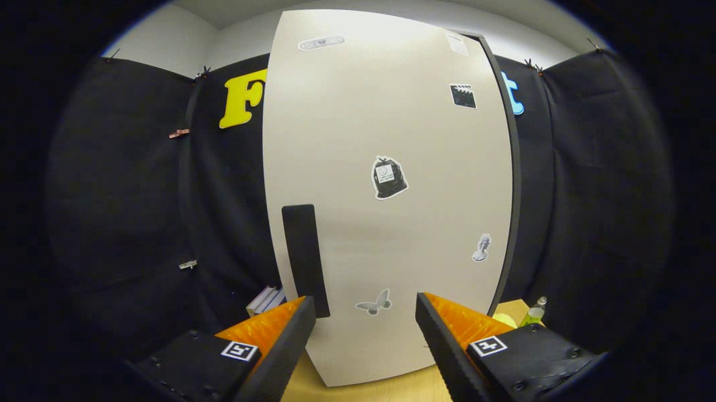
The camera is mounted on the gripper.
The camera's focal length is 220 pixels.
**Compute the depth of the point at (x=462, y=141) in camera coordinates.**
~25.2 cm.

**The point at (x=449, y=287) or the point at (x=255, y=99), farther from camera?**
The point at (x=255, y=99).

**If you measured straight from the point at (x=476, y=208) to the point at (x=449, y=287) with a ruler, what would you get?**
~13.8 cm.

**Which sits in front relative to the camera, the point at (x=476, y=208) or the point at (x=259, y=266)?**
The point at (x=476, y=208).

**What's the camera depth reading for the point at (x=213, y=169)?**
~74.1 cm.

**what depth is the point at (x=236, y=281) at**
~76.4 cm.

